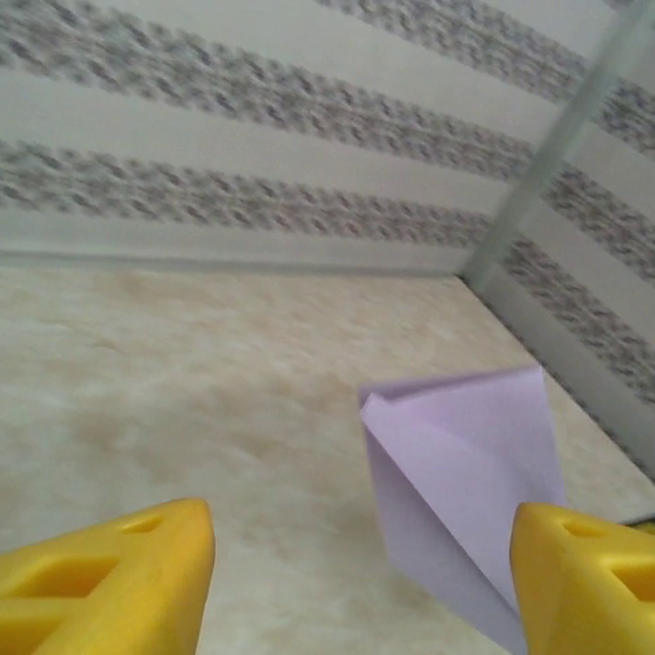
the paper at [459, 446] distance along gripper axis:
5 in.
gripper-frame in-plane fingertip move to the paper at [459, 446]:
2 in right; 3 in down.
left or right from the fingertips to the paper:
Right.
